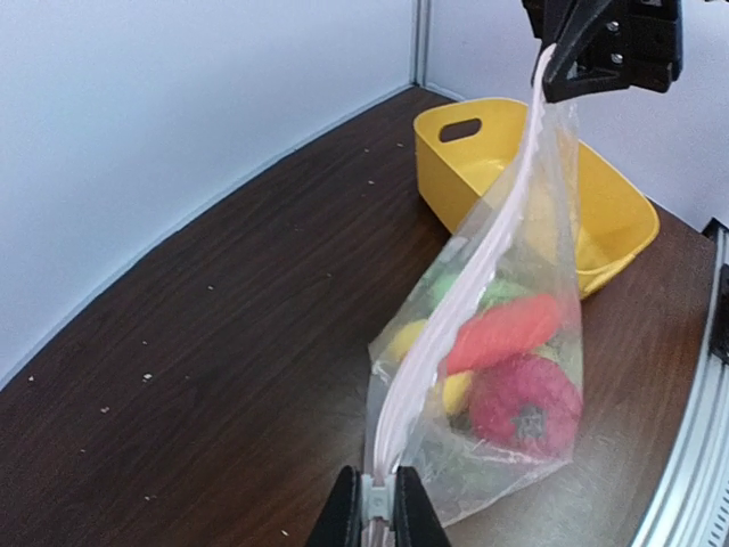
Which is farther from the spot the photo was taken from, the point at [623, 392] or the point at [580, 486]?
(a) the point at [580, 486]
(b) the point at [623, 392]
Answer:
b
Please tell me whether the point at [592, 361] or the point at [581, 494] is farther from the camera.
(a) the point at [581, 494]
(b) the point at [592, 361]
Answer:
b
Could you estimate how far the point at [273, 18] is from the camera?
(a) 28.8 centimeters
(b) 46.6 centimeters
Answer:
b
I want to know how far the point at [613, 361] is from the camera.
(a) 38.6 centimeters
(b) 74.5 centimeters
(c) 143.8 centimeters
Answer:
a
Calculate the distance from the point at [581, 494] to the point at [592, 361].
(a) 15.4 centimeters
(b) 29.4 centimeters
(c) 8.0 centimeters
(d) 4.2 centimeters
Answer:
a
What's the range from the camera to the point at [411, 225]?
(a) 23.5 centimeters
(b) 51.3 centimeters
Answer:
b
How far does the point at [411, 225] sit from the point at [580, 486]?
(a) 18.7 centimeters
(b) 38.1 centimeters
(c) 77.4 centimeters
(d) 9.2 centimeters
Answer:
b
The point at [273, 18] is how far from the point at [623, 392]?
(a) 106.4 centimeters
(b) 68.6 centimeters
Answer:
b
